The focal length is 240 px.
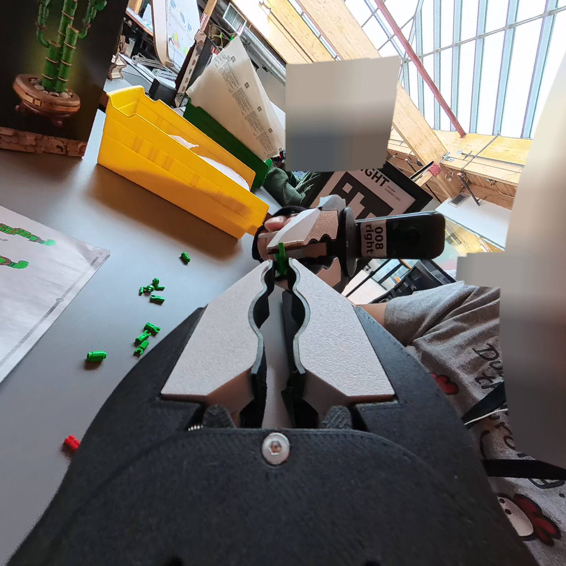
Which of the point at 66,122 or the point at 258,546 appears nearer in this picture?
the point at 258,546

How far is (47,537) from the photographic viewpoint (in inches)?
1.67

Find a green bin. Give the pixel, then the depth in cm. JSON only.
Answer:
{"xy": [226, 138], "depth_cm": 70.1}

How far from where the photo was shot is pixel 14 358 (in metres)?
0.156

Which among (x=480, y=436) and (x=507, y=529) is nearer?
(x=507, y=529)

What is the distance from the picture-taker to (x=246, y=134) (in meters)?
0.692

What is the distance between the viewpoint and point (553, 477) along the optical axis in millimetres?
200

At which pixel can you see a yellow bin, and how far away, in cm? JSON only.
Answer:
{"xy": [171, 159], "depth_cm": 38.5}

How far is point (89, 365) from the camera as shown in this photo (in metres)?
0.182

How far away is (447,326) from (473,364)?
0.066 meters

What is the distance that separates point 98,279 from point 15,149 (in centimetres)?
20.7

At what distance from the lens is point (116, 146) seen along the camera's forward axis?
14.18 inches

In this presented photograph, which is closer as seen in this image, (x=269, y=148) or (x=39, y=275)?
(x=39, y=275)

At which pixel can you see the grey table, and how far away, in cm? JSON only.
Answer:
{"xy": [159, 233], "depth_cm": 35.4}

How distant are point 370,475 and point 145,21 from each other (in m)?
5.015

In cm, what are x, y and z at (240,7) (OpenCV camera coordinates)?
(-89.1, -579.9, 499.9)

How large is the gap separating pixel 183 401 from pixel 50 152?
43.1 centimetres

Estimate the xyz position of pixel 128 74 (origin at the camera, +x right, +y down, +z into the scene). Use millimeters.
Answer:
(-536, -721, 822)

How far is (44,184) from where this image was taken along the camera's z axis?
0.276 metres

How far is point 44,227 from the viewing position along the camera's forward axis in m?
0.239
